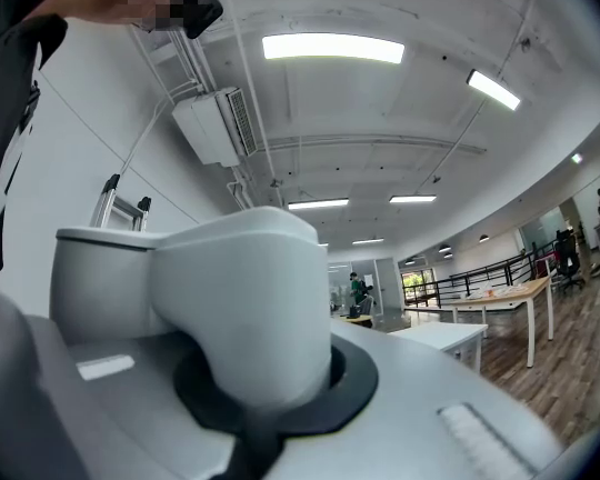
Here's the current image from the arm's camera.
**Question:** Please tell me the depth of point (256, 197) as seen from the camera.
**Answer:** About 11.2 ft.

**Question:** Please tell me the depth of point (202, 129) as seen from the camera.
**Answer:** About 4.7 ft.

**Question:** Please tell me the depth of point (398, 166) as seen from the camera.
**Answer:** About 11.0 ft.

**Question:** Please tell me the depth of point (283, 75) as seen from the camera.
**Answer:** About 4.7 ft.

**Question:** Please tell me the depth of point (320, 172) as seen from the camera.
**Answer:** About 11.6 ft.

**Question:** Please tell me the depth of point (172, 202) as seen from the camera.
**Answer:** About 5.1 ft.

